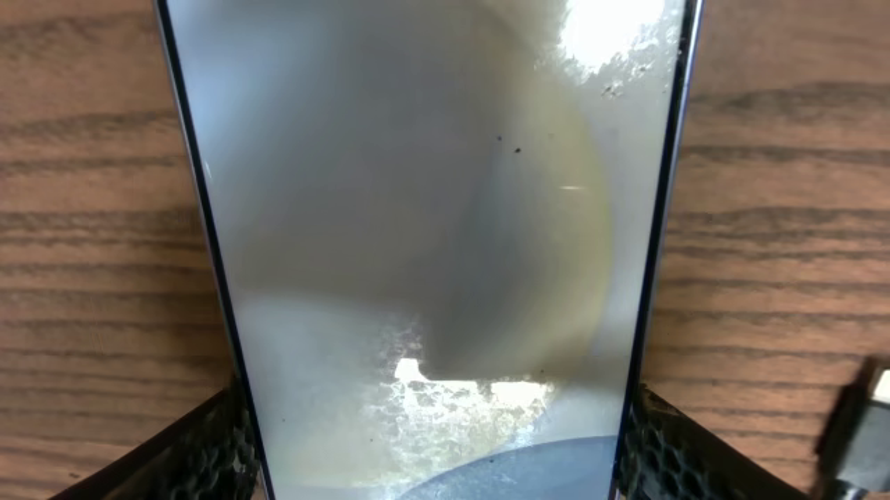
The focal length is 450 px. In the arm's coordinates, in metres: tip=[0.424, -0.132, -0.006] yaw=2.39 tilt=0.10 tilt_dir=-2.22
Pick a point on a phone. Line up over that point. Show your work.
Phone: pixel (434, 138)
Spot straight below the gripper: (441, 410)
Gap right in the picture ≈ -0.001 m
Gap up in the picture ≈ 0.057 m
Picture right, in the arm's axes = (cos(yaw), sin(yaw)) = (cos(2.39), sin(2.39)) = (-0.731, 0.683)
Picture up, in the arm's axes = (-sin(yaw), cos(yaw)) = (-0.683, -0.731)
Move = gap right * picture right + gap up * picture up = -0.001 * (-0.731, 0.683) + 0.057 * (-0.683, -0.731) = (-0.038, -0.042) m
Target = tip + move = (0.424, -0.132) + (-0.038, -0.042) = (0.386, -0.174) m
Distance to move = sqrt((-0.038)^2 + (-0.042)^2) = 0.057 m
Lined up to begin with (within 0.02 m)? 0.057 >= 0.02, so no
